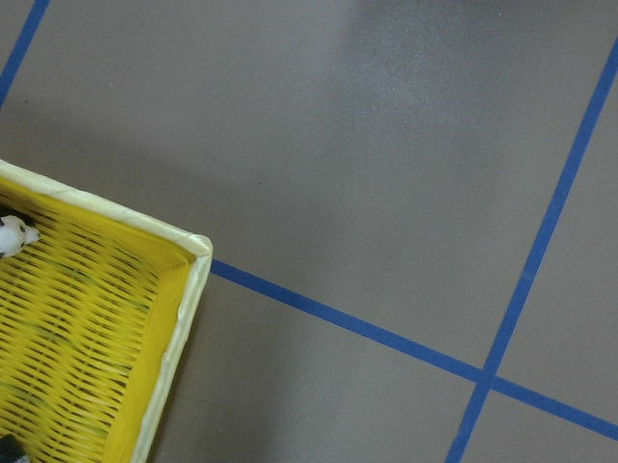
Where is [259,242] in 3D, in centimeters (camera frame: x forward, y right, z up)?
(32.0, -3.6, -0.9)

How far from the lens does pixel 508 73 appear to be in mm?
328

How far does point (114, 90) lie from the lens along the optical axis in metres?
0.324

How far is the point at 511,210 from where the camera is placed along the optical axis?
324 mm

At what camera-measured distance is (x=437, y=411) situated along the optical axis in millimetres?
318

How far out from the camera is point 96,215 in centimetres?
24.7

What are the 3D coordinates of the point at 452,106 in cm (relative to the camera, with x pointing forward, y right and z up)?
(32.7, 10.5, 9.1)

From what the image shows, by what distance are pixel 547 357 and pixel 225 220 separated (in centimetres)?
25.2

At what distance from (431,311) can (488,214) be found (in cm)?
8.2

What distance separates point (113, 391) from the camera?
0.304 meters

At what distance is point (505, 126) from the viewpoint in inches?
12.85

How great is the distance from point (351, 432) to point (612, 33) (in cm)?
35.1

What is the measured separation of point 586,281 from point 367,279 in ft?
0.523

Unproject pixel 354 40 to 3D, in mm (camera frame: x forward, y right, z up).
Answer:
(328, 34, 139)

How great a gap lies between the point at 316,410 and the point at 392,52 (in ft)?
0.870

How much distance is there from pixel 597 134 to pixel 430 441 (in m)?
0.255

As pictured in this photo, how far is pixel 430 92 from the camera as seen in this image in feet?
1.072

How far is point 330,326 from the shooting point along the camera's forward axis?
319 mm
